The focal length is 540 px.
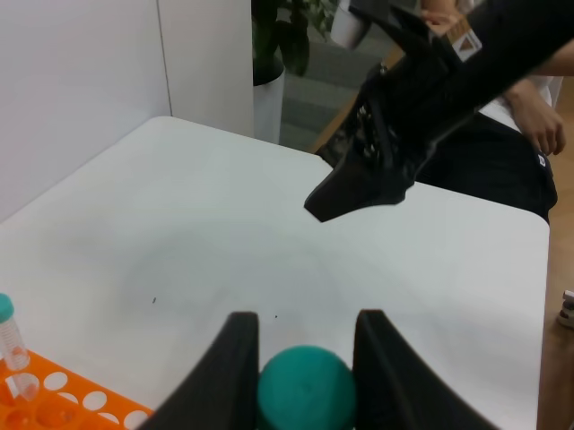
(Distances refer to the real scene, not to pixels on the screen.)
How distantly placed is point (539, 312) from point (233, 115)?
0.73 metres

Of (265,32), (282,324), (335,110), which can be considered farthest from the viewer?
(335,110)

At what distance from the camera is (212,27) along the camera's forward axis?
3.074 feet

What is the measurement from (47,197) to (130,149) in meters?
0.14

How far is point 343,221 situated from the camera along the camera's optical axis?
675 millimetres

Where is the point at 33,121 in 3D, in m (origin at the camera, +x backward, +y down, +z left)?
(-0.629, -0.105, 0.291)

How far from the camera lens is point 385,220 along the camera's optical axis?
0.68 meters

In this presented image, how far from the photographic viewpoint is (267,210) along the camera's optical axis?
2.231ft

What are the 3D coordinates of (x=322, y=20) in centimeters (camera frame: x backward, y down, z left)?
(-142.2, -50.0, -8.8)

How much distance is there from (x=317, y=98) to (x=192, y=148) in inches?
68.08

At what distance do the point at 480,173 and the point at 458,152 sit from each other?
0.233ft

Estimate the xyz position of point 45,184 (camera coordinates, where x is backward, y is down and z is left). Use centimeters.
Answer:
(-67.7, -3.5, 29.9)

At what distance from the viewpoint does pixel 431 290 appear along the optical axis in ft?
1.94

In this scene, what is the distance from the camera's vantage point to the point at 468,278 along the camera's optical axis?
60.9 cm

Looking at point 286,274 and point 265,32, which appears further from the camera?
point 265,32

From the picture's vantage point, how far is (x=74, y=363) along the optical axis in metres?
0.49

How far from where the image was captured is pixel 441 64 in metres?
0.35

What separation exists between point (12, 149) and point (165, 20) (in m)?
0.31

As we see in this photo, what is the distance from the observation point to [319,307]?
0.56 meters

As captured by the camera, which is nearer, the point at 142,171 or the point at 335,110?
the point at 142,171

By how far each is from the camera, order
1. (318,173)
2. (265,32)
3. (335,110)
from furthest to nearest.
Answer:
(335,110)
(265,32)
(318,173)

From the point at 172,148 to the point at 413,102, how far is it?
477 mm
